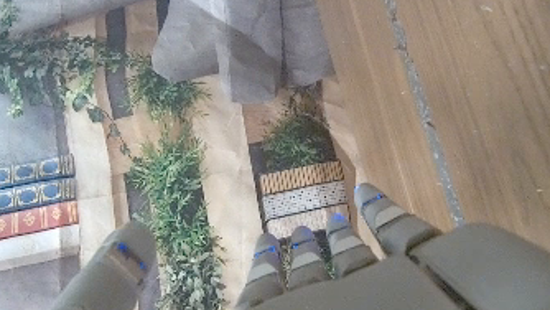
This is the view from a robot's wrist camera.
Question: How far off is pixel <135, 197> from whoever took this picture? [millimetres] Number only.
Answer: 537

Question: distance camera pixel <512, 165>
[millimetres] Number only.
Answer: 181

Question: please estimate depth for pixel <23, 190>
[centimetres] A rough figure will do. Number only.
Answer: 55

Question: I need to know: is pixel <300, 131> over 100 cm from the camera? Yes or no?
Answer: No

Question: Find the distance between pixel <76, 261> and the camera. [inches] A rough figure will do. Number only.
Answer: 20

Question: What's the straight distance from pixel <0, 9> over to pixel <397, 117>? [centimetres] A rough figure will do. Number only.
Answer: 67

